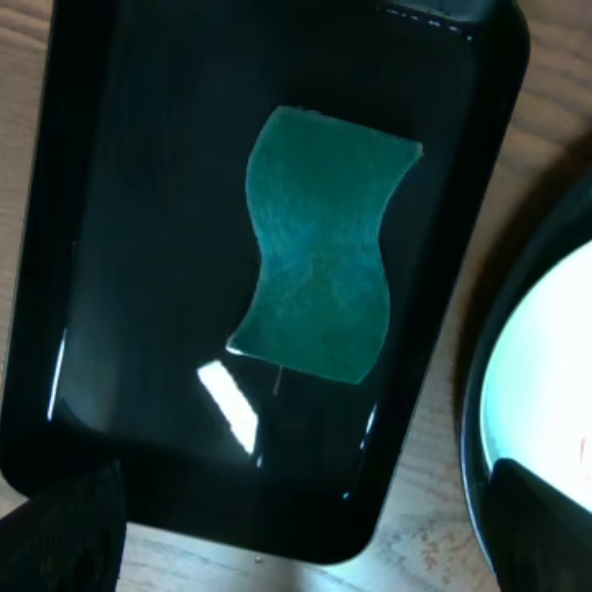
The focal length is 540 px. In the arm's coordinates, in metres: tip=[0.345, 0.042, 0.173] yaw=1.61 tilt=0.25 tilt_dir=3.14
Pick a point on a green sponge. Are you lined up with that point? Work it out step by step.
Green sponge: at (328, 166)
Spot straight below the gripper: (298, 302)
Offset right in the image ≈ 0.011 m
Offset up in the image ≈ 0.061 m
Image right, in the arm's axes = (cos(yaw), sin(yaw)) = (cos(1.61), sin(1.61)) = (-0.039, 0.999)
Image up, in the arm's axes = (-sin(yaw), cos(yaw)) = (-0.999, -0.039)
Move = offset right × image right + offset up × image up = 0.011 × (-0.039, 0.999) + 0.061 × (-0.999, -0.039) = (-0.061, 0.009) m
Goal = tip + move = (0.345, 0.042) + (-0.061, 0.009) = (0.284, 0.051) m
Length of the move = √((-0.061)² + 0.009²) = 0.062 m
Lined up (within 0.02 m)? 0.062 ≥ 0.02, so no
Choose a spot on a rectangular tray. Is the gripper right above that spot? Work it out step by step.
Rectangular tray: at (175, 71)
Spot straight below the gripper: (298, 302)
Offset right in the image ≈ -0.060 m
Offset up in the image ≈ 0.105 m
Image right, in the arm's axes = (cos(yaw), sin(yaw)) = (cos(1.61), sin(1.61)) = (-0.039, 0.999)
Image up, in the arm's axes = (-sin(yaw), cos(yaw)) = (-0.999, -0.039)
Move = offset right × image right + offset up × image up = -0.060 × (-0.039, 0.999) + 0.105 × (-0.999, -0.039) = (-0.103, -0.064) m
Goal = tip + move = (0.345, 0.042) + (-0.103, -0.064) = (0.242, -0.022) m
Length of the move = √((-0.103)² + (-0.064)²) = 0.121 m
Lined up (within 0.02 m)? 0.121 ≥ 0.02, so no
